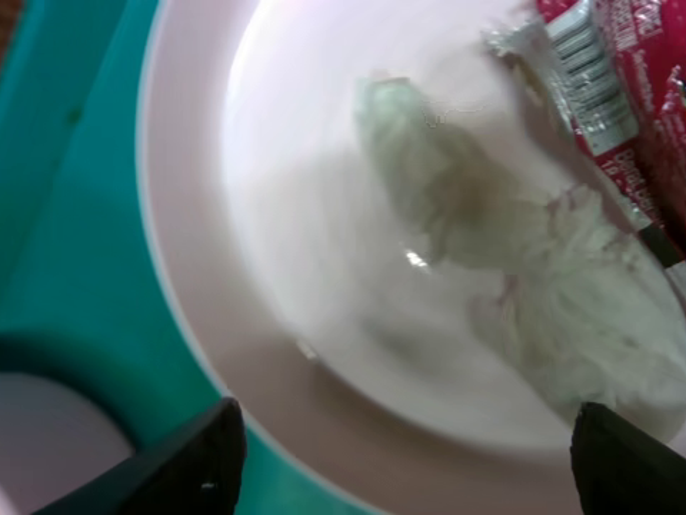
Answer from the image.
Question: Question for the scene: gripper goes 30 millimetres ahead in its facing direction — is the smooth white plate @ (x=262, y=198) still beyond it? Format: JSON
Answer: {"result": true}

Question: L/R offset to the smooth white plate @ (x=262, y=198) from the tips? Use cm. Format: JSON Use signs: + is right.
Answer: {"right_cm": -3.9}

